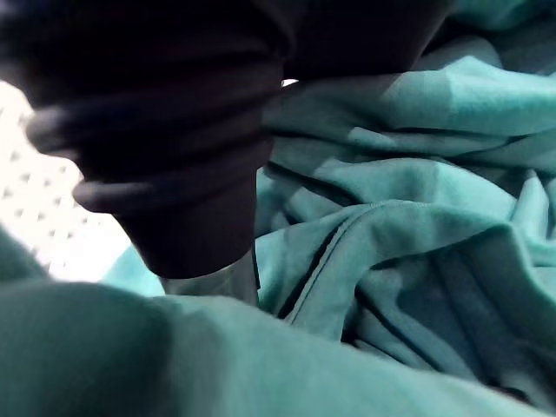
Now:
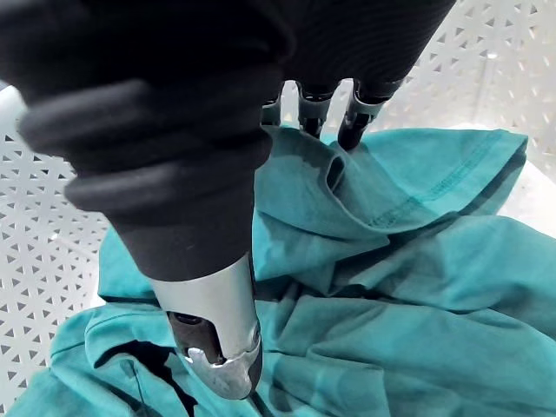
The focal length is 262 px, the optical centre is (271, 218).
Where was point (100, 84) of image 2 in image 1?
on the gripper
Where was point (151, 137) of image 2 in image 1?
on the gripper
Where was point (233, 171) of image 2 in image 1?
on the gripper
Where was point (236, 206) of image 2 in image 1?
on the gripper
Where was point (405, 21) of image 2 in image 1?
on the gripper
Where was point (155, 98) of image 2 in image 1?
on the gripper
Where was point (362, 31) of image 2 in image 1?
on the gripper
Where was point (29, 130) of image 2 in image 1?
on the gripper
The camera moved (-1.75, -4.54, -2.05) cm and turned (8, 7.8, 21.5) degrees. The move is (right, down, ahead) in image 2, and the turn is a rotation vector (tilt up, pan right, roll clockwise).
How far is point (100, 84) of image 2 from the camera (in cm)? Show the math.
Same point in image 1: it moves with the camera, so can't triangulate
Estimated depth ≈ 4.0 cm
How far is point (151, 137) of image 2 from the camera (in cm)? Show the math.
Same point in image 1: it moves with the camera, so can't triangulate
Estimated depth ≈ 4.6 cm
